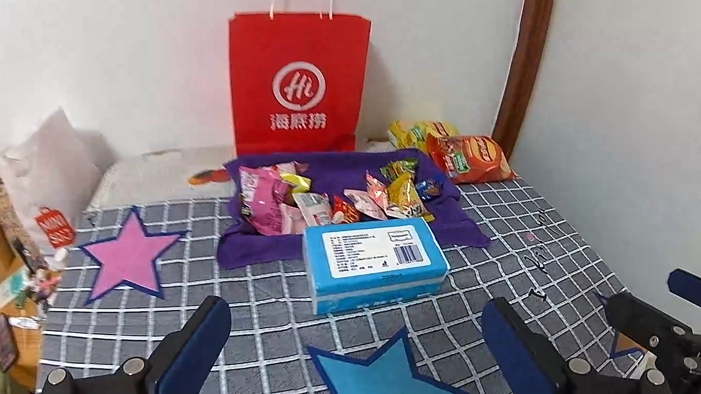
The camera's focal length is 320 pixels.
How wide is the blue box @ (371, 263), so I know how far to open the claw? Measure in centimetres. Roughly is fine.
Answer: About 10 centimetres, judging by the image.
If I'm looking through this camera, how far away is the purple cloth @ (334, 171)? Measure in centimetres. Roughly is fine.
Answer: Estimated at 55 centimetres.
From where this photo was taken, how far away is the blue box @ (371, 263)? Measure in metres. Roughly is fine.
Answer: 0.34 metres or so.
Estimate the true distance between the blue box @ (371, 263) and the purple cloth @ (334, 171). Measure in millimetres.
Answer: 258 millimetres or so.
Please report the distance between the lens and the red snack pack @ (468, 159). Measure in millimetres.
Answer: Approximately 584 millimetres.
